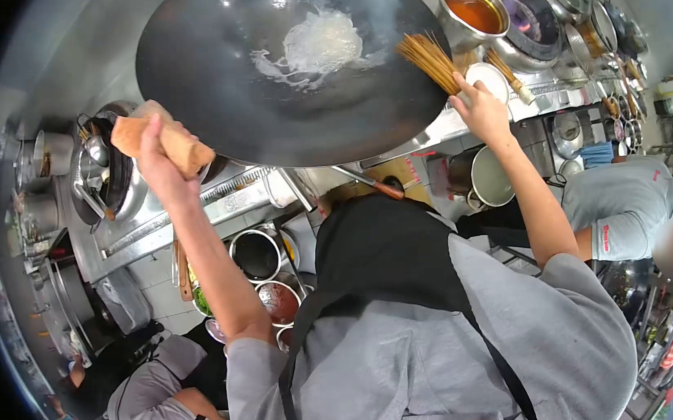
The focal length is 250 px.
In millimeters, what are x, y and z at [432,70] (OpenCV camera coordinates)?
(197, -297, 442)

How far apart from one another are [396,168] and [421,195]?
0.23 meters

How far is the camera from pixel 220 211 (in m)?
0.78

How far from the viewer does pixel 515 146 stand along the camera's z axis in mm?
342

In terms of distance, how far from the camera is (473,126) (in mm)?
381

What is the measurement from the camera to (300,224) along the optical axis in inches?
52.57

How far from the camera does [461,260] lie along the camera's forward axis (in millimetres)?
268

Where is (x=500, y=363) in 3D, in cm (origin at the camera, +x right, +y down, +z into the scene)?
(11.5, 11.3, 12.7)

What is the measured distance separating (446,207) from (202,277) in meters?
1.49

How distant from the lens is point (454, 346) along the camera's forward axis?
0.17 m

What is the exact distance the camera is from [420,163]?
4.898 feet

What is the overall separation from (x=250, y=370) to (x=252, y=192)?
60.0 cm

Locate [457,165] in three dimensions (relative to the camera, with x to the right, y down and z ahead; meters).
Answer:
(0.533, -0.199, 1.006)

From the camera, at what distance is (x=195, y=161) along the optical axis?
0.26 meters

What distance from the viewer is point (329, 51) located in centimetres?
61.0
